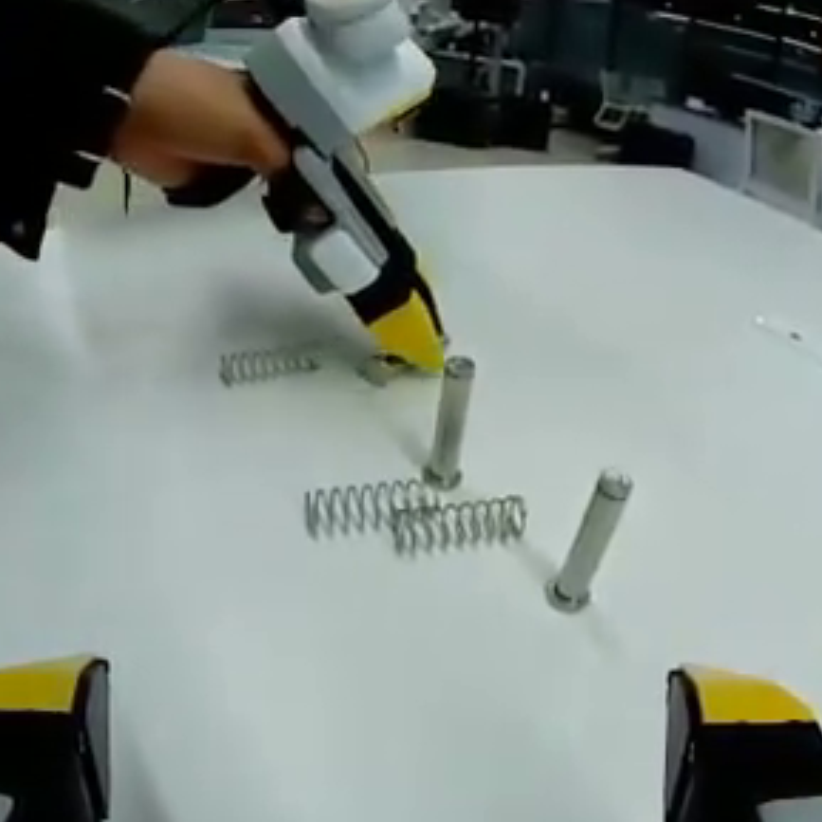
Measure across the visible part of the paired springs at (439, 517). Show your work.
Physical size ≈ 9.0 cm
Opposite edges: (305, 517), (524, 517)
Apparent size = 524 - 305 = 219 px
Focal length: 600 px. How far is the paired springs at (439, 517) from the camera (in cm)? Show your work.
Depth = focal length · physical size / apparent size = 600 · 9.0 / 219 = 24.7 cm
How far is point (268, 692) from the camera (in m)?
0.172
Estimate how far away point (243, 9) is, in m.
0.607
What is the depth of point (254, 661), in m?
0.181
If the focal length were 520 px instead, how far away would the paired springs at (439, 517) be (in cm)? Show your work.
Depth = focal length · physical size / apparent size = 520 · 9.0 / 219 = 21.4 cm
